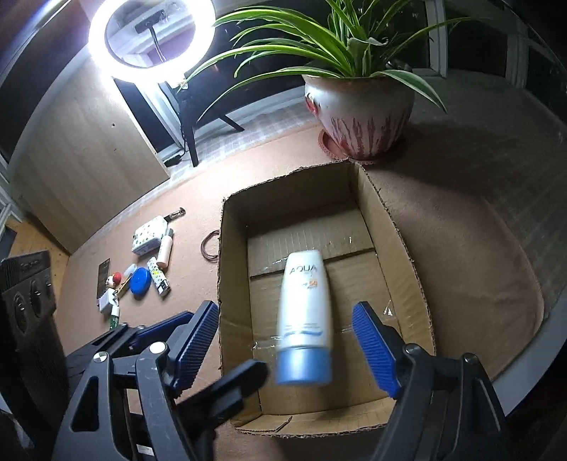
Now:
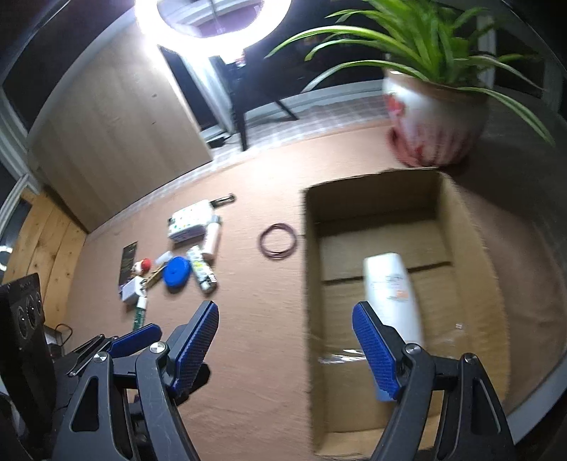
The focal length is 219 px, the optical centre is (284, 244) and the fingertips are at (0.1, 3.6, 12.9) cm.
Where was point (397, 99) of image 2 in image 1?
[312, 100]
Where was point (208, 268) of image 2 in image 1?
[162, 274]
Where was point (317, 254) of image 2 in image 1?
[245, 253]
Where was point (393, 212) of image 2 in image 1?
[316, 207]
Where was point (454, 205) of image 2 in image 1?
[368, 193]
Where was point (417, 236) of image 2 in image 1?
[339, 226]
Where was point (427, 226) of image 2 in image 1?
[349, 216]
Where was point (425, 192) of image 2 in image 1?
[345, 183]
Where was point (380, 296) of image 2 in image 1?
[295, 287]
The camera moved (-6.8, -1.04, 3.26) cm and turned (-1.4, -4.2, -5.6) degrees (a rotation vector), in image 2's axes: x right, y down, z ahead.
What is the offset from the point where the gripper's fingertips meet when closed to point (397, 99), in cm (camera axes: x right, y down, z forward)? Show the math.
Same point in image 1: (312, 100)
Lens distortion: too large to triangulate
Depth ≈ 20.2 cm
Right of the camera ≈ 14.2 cm
Down from the camera ≈ -18.2 cm
Offset = (right, down, depth) - fingertips = (14.2, -18.2, 20.2) - (0.1, 3.6, 12.9) = (14.1, -21.8, 7.3) cm
If I closed now, would that point be between the fingertips? no
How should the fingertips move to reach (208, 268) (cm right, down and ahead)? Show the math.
Same point in image 1: (162, 274)
Lens distortion: too large to triangulate
Depth ≈ 28.8 cm
Right of the camera ≈ -10.5 cm
Down from the camera ≈ 3.2 cm
Offset = (right, down, depth) - fingertips = (-10.5, 3.2, 28.8) - (0.1, 3.6, 12.9) = (-10.6, -0.4, 15.9) cm
If I closed now, would that point be between the fingertips? no
